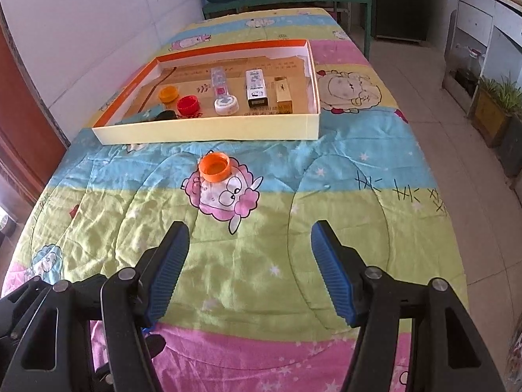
Width of the orange cap seen at x=214, y=168 please. Round it. Use a full sentence. A grasp on the orange cap seen at x=214, y=168 requires a jaw opening of about 3 centimeters.
Measure the straight-line distance from the white cap seen at x=227, y=106 to the orange-rimmed shallow box seen at x=185, y=70. Round it. Use a full sentence. Between the white cap seen at x=227, y=106 and the orange-rimmed shallow box seen at x=185, y=70, the distance is 19 centimeters.
Is it the white cap seen at x=227, y=106 or the orange cap seen at x=214, y=168 that's farther from the camera? Use a full sentence. In terms of distance to the camera, between the white cap seen at x=227, y=106 and the orange cap seen at x=214, y=168 the larger belongs to the white cap.
Between the patterned quilt seen at x=251, y=325 and the orange-rimmed shallow box seen at x=185, y=70, which is nearer the lens? Use a full sentence. In this photo, of the orange-rimmed shallow box seen at x=185, y=70 and the patterned quilt seen at x=251, y=325, the one closer to the camera is the patterned quilt.
